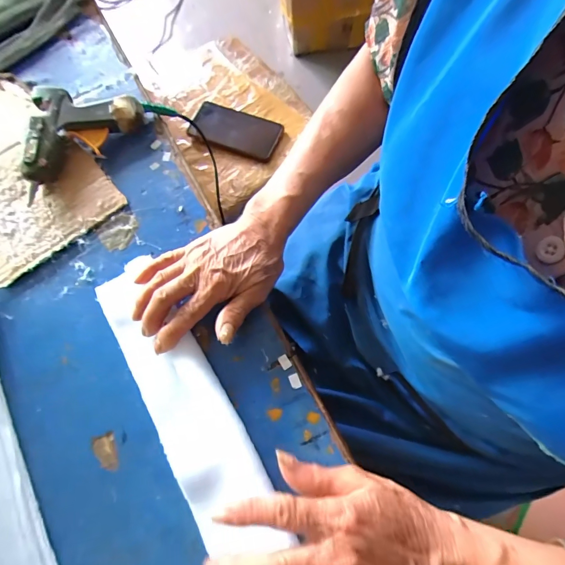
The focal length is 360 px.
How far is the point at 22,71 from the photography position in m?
0.448

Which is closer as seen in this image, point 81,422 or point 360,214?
point 81,422

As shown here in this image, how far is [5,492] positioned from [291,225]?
31.2 cm

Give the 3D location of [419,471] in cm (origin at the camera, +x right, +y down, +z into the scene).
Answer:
(14.3, 19.7, 37.2)

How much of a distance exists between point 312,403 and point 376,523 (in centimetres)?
10.3

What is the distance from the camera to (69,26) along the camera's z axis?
18.52 inches

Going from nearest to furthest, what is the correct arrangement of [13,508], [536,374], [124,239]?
[536,374] → [13,508] → [124,239]

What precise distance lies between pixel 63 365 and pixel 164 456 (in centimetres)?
12.9

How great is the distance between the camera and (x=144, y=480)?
11.62 inches

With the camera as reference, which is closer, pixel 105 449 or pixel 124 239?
pixel 105 449

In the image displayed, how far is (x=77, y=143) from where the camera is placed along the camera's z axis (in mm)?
400

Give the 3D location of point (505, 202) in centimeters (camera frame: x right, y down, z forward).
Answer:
(11.0, -4.0, 17.7)

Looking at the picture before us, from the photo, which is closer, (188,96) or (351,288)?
(351,288)

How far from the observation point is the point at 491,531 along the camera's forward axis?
0.234 metres

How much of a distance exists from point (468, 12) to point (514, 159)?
7.8 cm

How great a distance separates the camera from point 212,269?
0.302m

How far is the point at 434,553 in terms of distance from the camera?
22.2 cm

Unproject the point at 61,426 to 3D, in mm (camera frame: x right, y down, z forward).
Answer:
(-191, 124, 309)

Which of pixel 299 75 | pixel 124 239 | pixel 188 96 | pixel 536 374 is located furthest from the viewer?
pixel 299 75

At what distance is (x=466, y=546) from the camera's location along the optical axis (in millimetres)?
224

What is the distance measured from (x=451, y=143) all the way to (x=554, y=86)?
1.86 inches

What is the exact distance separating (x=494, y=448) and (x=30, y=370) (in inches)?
16.25

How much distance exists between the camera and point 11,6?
45.7cm
